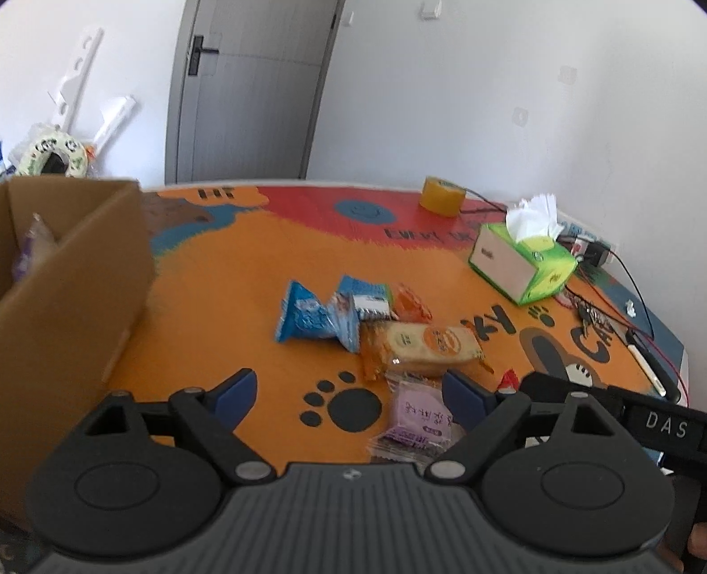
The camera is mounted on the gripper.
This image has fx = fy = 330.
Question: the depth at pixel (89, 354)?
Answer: roughly 12.8cm

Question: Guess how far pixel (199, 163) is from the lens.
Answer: roughly 162.3cm

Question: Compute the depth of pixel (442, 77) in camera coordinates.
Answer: roughly 96.6cm

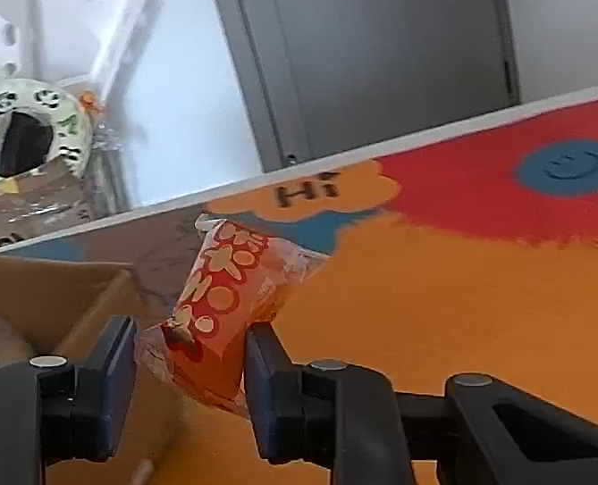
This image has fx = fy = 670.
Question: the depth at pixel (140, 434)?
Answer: roughly 29.5cm

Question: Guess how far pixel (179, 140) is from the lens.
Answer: roughly 199.3cm

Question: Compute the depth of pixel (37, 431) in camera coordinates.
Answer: roughly 7.6cm

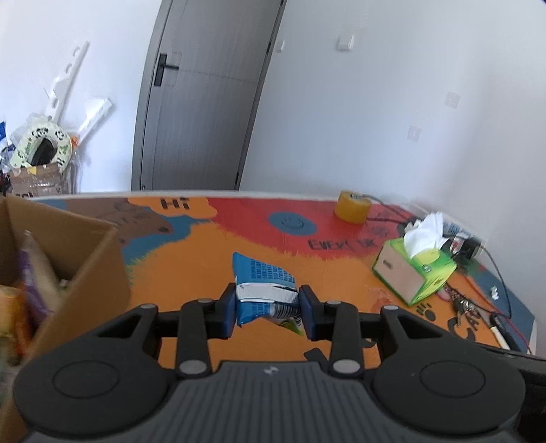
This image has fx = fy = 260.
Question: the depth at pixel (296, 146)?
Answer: roughly 142.9cm

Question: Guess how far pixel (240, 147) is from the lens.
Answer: roughly 197.1cm

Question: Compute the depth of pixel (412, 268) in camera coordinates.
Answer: roughly 33.5cm

